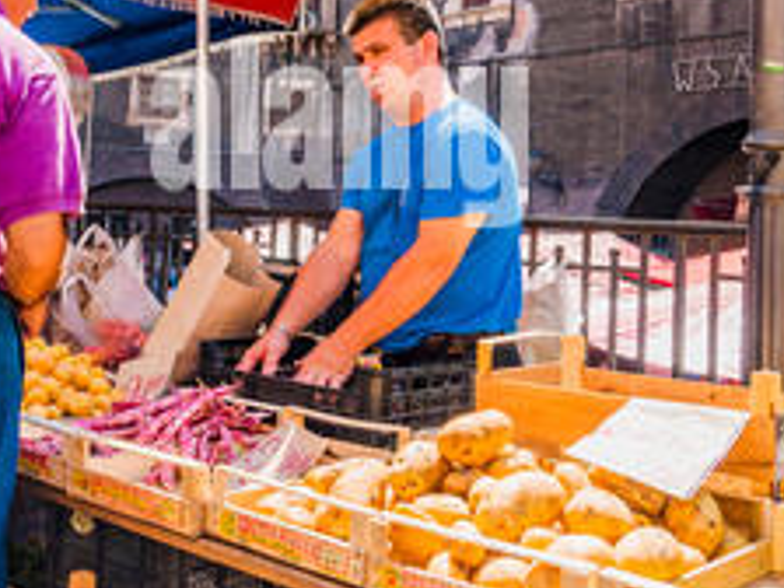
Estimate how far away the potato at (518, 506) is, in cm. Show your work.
Endpoints: (470, 505), (564, 505)
True size ≈ 17.5 cm
Size in the image = 564 - 470 = 94 px
Focal length ≈ 1010 px
Depth = focal length * true size / size in the image = 1010 * 17.5 / 94 = 188.0 cm
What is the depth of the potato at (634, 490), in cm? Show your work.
Endpoints: (589, 474), (665, 510)
True size ≈ 16.3 cm
Size in the image = sqrt((665 - 589)^2 + (510 - 474)^2) = 84 px
Depth = focal length * true size / size in the image = 1010 * 16.3 / 84 = 196.0 cm
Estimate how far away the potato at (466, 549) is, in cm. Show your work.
Endpoints: (468, 523), (468, 571)
True size ≈ 8.5 cm
Size in the image = 571 - 523 = 48 px
Depth = focal length * true size / size in the image = 1010 * 8.5 / 48 = 178.9 cm
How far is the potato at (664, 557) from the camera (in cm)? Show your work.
Endpoints: (616, 542), (702, 564)
True size ≈ 15.2 cm
Size in the image = sqrt((702 - 616)^2 + (564 - 542)^2) = 89 px
Depth = focal length * true size / size in the image = 1010 * 15.2 / 89 = 172.5 cm
